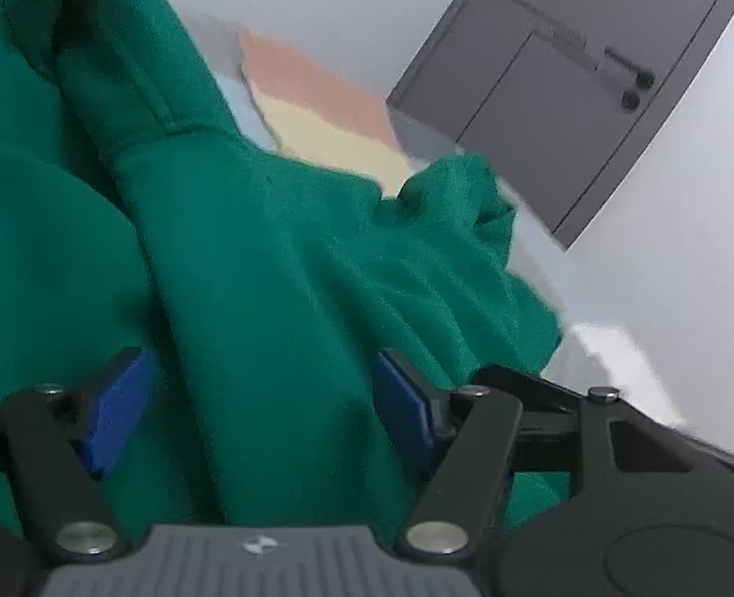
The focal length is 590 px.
What's the camera depth reading for the spot at 550,152 (centimetres)? 154.0
Estimate the camera's range to the spot at 390,214. (in centimetres) 47.7
The spot at 701,229 or the spot at 261,9, which one's closer? spot at 701,229
how far away is the spot at 230,67 from the camera in this shot
(in centimetres) 65.0
